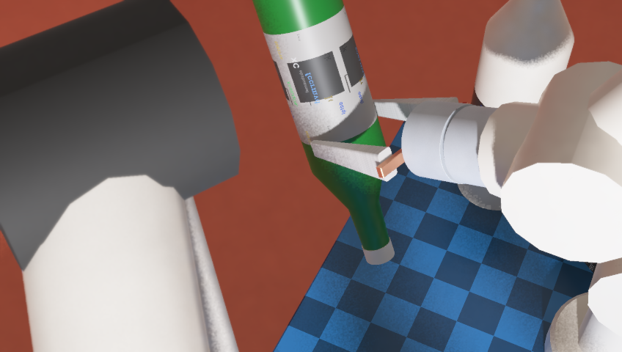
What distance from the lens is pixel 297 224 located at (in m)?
2.032

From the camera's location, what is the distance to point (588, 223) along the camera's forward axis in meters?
0.583

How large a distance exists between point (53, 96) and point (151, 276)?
70 millimetres

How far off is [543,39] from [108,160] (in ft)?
2.030

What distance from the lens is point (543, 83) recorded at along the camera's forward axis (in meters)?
0.858

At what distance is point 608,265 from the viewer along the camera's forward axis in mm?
720

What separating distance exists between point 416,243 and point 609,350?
0.826ft

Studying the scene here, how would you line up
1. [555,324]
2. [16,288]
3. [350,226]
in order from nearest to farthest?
[555,324] < [350,226] < [16,288]

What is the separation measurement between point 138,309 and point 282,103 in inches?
79.24

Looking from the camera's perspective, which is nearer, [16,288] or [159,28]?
[159,28]

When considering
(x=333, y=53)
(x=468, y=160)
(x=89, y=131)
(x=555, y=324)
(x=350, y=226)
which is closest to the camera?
(x=89, y=131)

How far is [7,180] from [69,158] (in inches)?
0.83

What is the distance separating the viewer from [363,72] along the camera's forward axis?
78.2 cm

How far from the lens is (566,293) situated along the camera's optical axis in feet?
3.078

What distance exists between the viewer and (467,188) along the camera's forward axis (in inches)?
39.80

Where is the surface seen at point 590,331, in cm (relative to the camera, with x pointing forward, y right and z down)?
(82.5, 26.9, 14.9)

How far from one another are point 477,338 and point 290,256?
1093mm

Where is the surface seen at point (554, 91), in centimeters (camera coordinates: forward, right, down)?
(62.2, 17.6, -6.1)

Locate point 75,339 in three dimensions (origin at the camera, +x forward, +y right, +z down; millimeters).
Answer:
(289, -79, 55)

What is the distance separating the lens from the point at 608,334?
798 millimetres

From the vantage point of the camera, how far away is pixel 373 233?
84.8cm

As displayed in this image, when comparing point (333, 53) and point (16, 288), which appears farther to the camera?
point (16, 288)

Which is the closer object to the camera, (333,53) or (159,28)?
(159,28)
